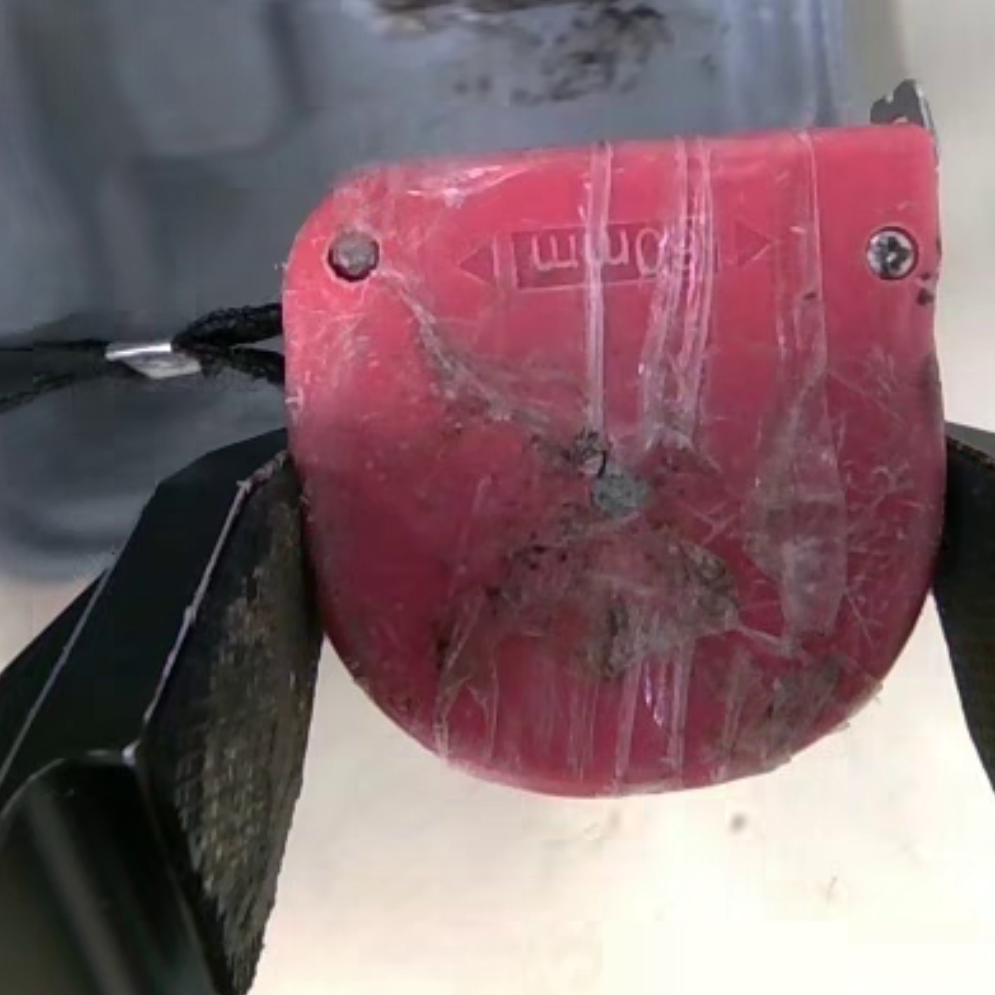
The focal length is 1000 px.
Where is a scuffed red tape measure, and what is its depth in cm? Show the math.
Location: (619, 431)
Edge pixels: (604, 146), (644, 789)
Size in the image = √((644 - 604)² + (789 - 146)²) = 644 px
Physical size ≈ 5.6 cm
Distance = focal length · physical size / size in the image = 1000 · 5.6 / 644 = 8.7 cm
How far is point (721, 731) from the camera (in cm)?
8.9
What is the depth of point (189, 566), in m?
0.069
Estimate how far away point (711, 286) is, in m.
0.084
